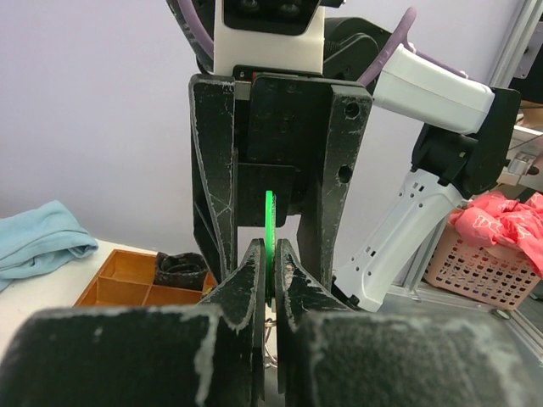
<question>Estimate depth: point (17, 35). Measure in centimeters. No need to be exact.</question>
<answer>61 centimeters</answer>
<question>Need depth of point (159, 129) from the camera. Measure in centimeters. No need to be exact.</question>
<answer>68 centimeters</answer>
<question>Estimate the distance that separates point (17, 35) and point (492, 152). Measure in centimeters. No need to be exact.</question>
<answer>81 centimeters</answer>
<question>Checking: how far is point (237, 75) from my camera right now? Measure in centimeters. No need to be exact.</question>
<answer>17 centimeters</answer>
<question>What distance separates point (312, 219) from the camera? Measure in centimeters. No need to be exact.</question>
<answer>18 centimeters</answer>
<question>Find the distance between point (362, 309) and the camera. Measure in centimeters. No need to be exact.</question>
<answer>42 centimeters</answer>
<question>What distance separates point (492, 152) from the camera? Measure in centimeters. No need to be exact.</question>
<answer>38 centimeters</answer>
<question>What's the distance between point (115, 114) and point (237, 75)? Measure in centimeters. No need to be exact.</question>
<answer>60 centimeters</answer>
